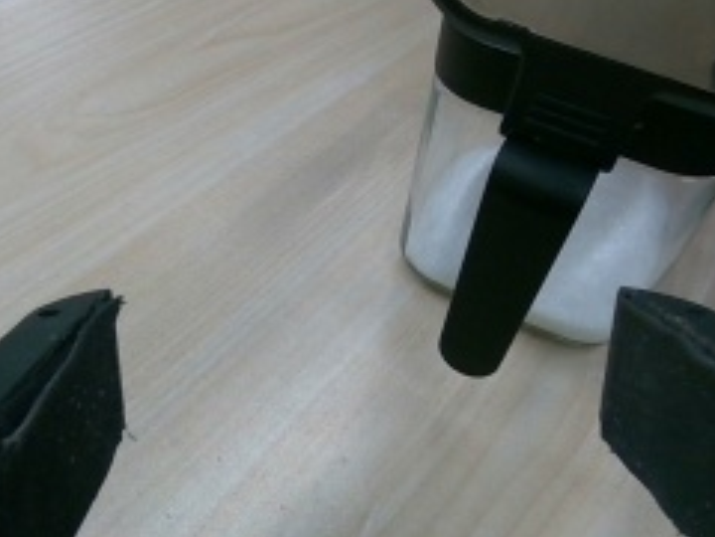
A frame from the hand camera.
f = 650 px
- depth of the point at [183, 299] relative to the jar seen at [576, 174], how much more
a. 3.1 cm b. 6.2 cm
- b.
- For this photo, is the point at [58, 46] or the point at [704, 278] closer to the camera?
a. the point at [58, 46] b. the point at [704, 278]
- b.
- What's the camera depth reading for the point at [204, 246]?
a. 211.0 cm b. 44.3 cm c. 20.3 cm d. 96.7 cm
- c.
- Tell me the distance between the camera and the point at [221, 350].
a. 11.4 cm b. 27.8 cm c. 7.3 cm d. 17.8 cm
- d.
- Which would the camera see as farther away: the point at [162, 258] or the point at [710, 111]?
a. the point at [162, 258] b. the point at [710, 111]
- a.
